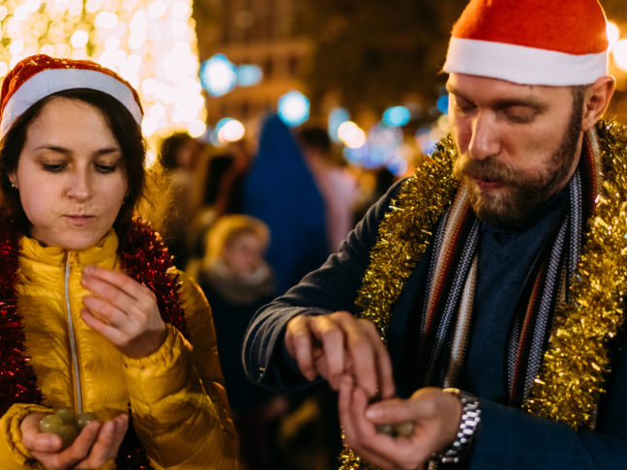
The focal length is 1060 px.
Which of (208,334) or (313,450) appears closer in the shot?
(208,334)

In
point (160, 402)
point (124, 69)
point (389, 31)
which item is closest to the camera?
point (160, 402)

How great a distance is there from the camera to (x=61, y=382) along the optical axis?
2.46m

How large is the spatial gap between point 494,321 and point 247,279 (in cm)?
418

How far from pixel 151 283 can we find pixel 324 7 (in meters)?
34.3

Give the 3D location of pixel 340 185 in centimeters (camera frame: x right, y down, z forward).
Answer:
(25, -47, 996)

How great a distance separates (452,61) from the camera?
2097mm

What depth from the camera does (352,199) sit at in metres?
10.6

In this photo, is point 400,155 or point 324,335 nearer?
point 324,335

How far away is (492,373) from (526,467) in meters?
0.49

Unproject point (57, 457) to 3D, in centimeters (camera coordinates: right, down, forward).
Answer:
(-47, 41, 196)

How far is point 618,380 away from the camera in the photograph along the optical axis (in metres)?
1.83

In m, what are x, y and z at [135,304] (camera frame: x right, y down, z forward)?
(-0.33, 0.13, 2.00)

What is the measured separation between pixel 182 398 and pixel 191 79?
5105 mm

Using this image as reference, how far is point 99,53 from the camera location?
5902 millimetres

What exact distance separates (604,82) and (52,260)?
132 centimetres

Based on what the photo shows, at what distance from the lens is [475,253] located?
86.5 inches

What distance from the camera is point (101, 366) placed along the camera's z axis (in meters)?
2.47

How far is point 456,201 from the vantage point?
229cm

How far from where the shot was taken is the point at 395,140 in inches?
1619

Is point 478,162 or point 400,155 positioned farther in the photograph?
point 400,155

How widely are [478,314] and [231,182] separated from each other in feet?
20.0

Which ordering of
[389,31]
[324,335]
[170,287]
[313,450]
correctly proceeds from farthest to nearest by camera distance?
[389,31], [313,450], [170,287], [324,335]
